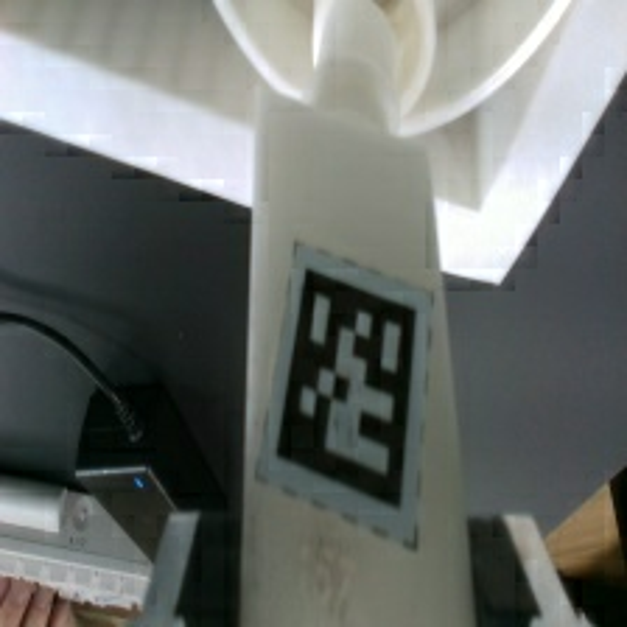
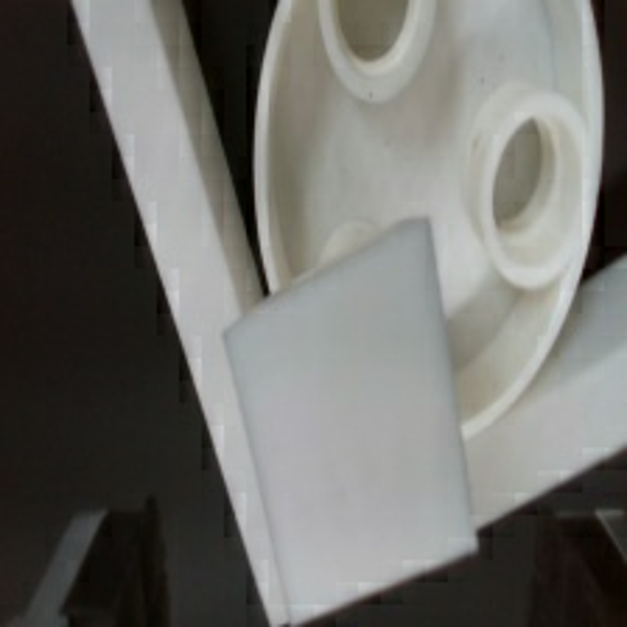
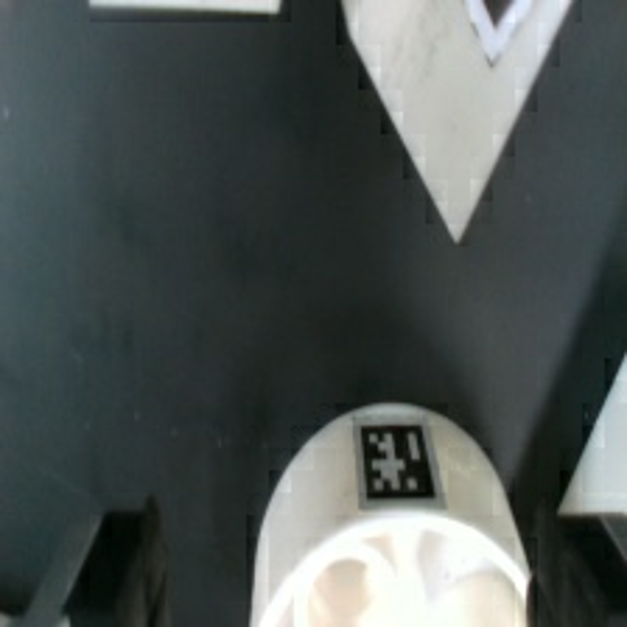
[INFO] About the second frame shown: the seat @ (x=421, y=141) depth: 0.149 metres
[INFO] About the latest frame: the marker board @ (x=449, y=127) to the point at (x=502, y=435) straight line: 0.089 metres
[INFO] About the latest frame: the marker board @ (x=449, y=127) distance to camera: 0.089 metres
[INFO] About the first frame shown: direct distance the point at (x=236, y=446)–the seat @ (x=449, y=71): 0.222 metres
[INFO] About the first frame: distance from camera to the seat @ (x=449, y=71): 0.125 metres
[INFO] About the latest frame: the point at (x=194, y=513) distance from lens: 0.161 metres
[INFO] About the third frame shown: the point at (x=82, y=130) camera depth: 0.124 metres
